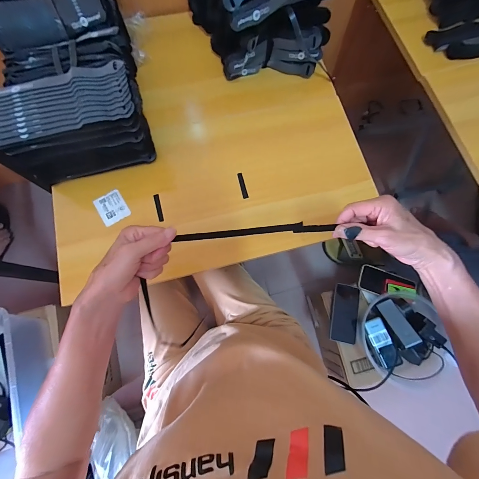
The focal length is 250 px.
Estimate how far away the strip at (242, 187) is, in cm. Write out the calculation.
Opposite edges: (238, 172), (246, 199)
Actual size ≈ 5.2 cm
Apparent size = √((246 - 238)² + (199 - 172)²) = 28 px
Distance from the camera = focal length × actual size / apparent size = 250 × 5.2 / 28 = 46.4 cm
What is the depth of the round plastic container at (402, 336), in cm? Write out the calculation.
Opposite edges: (361, 337), (448, 337)
Actual size ≈ 23.6 cm
Apparent size = 448 - 361 = 87 px
Distance from the camera = focal length × actual size / apparent size = 250 × 23.6 / 87 = 67.8 cm
